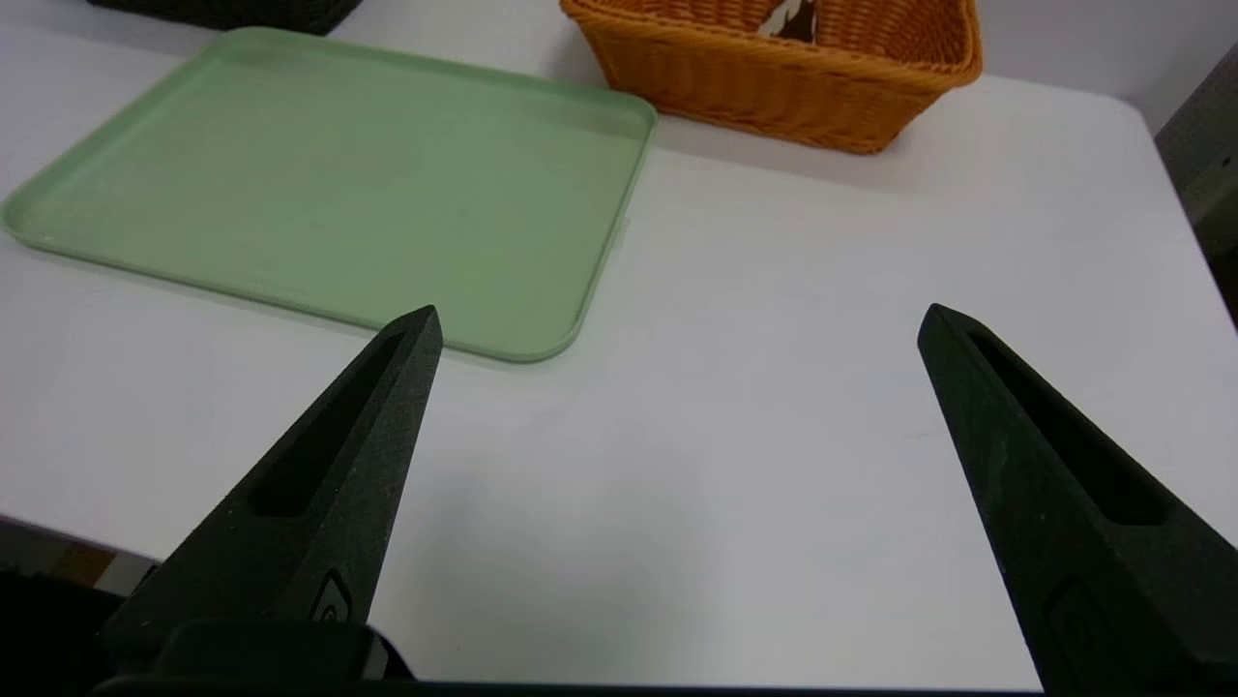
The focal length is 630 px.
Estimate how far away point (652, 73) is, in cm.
46.8
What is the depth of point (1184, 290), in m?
0.416
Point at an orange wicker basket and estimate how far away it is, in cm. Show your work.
Pixel: (832, 93)
Edges: (605, 76), (978, 76)
Size in the image = 978 − 605 = 373 px
Physical size ≈ 25.9 cm
Distance = focal length × physical size ÷ size in the image = 630 × 25.9 ÷ 373 = 43.7 cm
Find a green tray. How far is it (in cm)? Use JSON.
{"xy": [350, 182], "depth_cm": 43.4}
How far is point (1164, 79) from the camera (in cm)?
54.1
